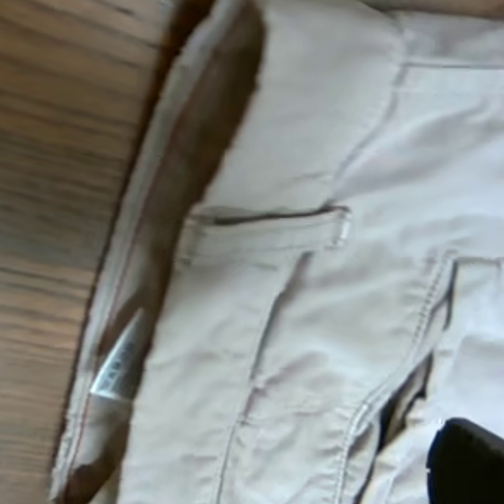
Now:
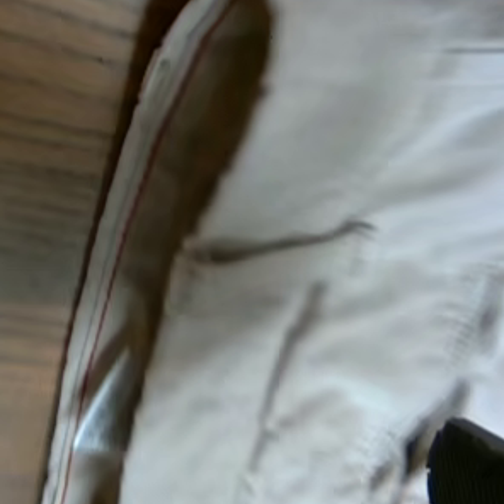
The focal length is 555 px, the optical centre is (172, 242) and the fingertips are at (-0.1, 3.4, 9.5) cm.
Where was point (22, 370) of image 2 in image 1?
[50, 327]
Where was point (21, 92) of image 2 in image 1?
[67, 88]
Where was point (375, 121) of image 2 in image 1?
[347, 118]
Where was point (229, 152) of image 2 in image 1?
[230, 135]
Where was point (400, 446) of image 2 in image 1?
[376, 416]
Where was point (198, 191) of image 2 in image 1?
[205, 173]
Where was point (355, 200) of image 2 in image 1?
[332, 184]
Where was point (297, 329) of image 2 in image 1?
[284, 295]
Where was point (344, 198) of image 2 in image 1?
[323, 181]
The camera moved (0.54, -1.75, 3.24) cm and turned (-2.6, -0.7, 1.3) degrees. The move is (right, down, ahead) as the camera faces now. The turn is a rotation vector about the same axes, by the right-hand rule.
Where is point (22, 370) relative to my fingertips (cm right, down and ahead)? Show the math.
Same point in image 1: (50, 327)
Lens distortion: small
Corrected for the turn = (50, 327) rotated by (2.6, 0.7, -1.3) degrees = (59, 304)
Disparity in y = 304 - 370 = -66 px
Pixels from centre = 304 - 242 = 62 px
Depth = (focal length * move down - pixels from centre * move ahead) / disparity = (555 * (-1.75) - 62 * 3.24) / (-66) = (-971.25 - 200.88) / (-66) = -1172.13 / (-66) = 17.8 cm
Right of the camera = (x - centre x) * depth / focal length = (22 - 172) * 17.8 / 555 = -4.8 cm
Down from the camera = (y - centre y) * depth / focal length = (370 - 242) * 17.8 / 555 = 4.1 cm
Offset = (right, down, depth) - fingertips = (-4.8, 4.1, 17.8) - (-0.1, 3.4, 9.5) = (-4.7, 0.7, 8.3) cm
Between the fingers? no
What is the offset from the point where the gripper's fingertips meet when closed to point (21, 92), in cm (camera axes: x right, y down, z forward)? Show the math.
Same point in image 1: (67, 88)
Lens distortion: small
Corrected for the turn = (67, 88) rotated by (2.6, 0.7, -1.3) degrees = (69, 63)
Disparity in x = 69 - 21 = 48 px
Pixels from centre = 69 - 172 = -103 px
Depth = (focal length * move right - pixels from centre * move ahead) / disparity = (555 * 0.54 - (-103) * 3.24) / 48 = (299.7 - (-333.72)) / 48 = 633.42 / 48 = 13.2 cm
Right of the camera = (x - centre x) * depth / focal length = (21 - 172) * 13.2 / 555 = -3.6 cm
Down from the camera = (y - centre y) * depth / focal length = (92 - 242) * 13.2 / 555 = -3.6 cm
Offset = (right, down, depth) - fingertips = (-3.6, -3.6, 13.2) - (-0.1, 3.4, 9.5) = (-3.5, -7.0, 3.7) cm
Between the fingers? no
